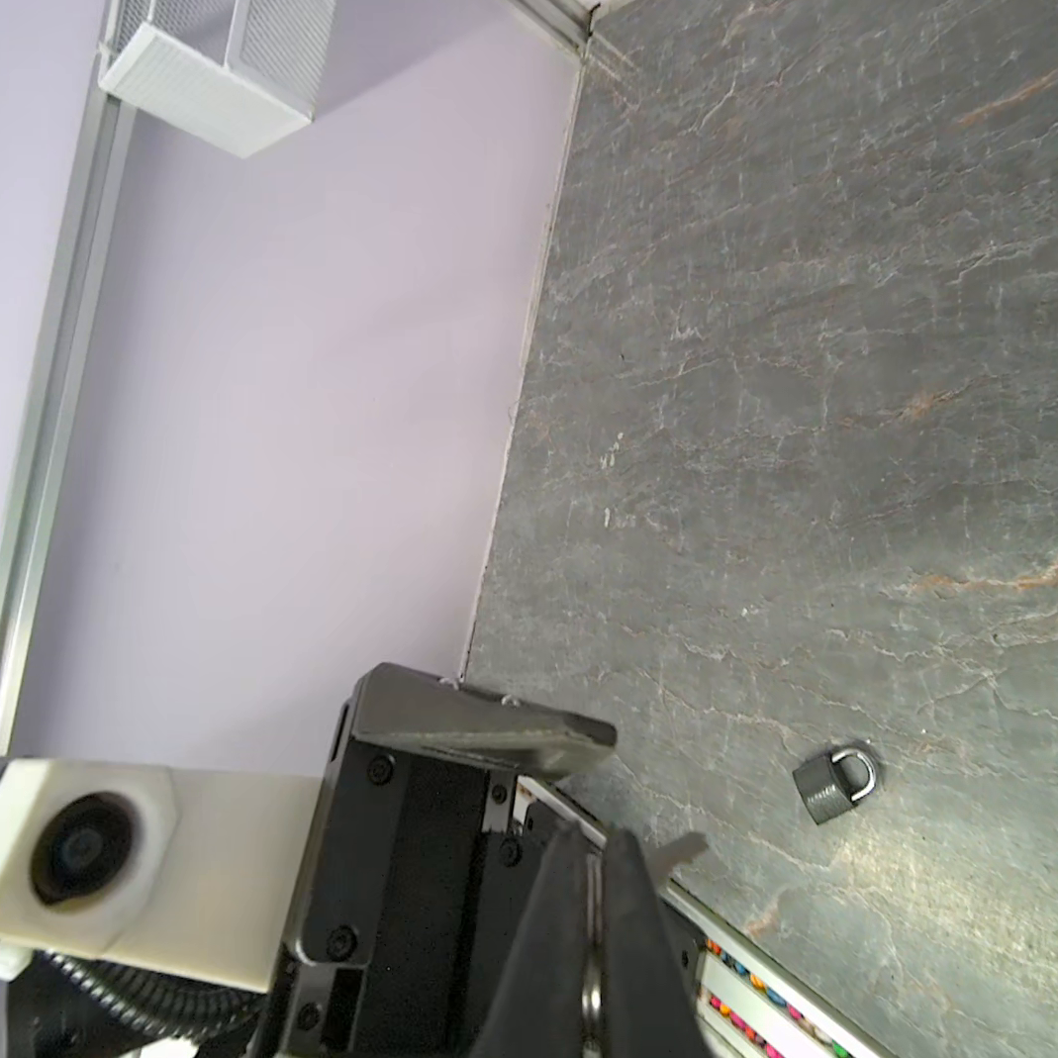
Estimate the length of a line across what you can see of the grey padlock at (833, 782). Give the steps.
True size ≈ 5.0 cm
Edge pixels: (801, 799), (875, 762)
Apparent size = √((875 − 801)² + (799 − 762)²) = 83 px
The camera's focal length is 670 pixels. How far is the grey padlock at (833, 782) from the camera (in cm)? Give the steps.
Depth = focal length × true size ÷ apparent size = 670 × 5.0 ÷ 83 = 40.4 cm
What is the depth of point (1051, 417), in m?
0.358
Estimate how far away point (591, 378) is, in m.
0.635
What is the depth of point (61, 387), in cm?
49.5
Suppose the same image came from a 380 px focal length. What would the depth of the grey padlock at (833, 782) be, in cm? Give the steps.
Depth = focal length × true size ÷ apparent size = 380 × 5.0 ÷ 83 = 22.9 cm
